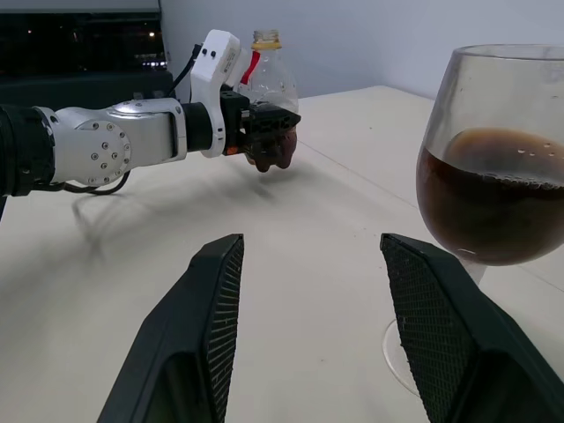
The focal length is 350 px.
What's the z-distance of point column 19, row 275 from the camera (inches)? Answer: I'd estimate 12.0in.
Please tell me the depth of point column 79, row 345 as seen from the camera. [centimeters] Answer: Depth: 24.6cm.
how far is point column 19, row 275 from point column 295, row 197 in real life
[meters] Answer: Around 0.283m, point to point.
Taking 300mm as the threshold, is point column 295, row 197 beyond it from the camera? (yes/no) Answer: Yes
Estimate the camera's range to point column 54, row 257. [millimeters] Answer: Close to 327mm.
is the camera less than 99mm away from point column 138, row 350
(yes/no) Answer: Yes
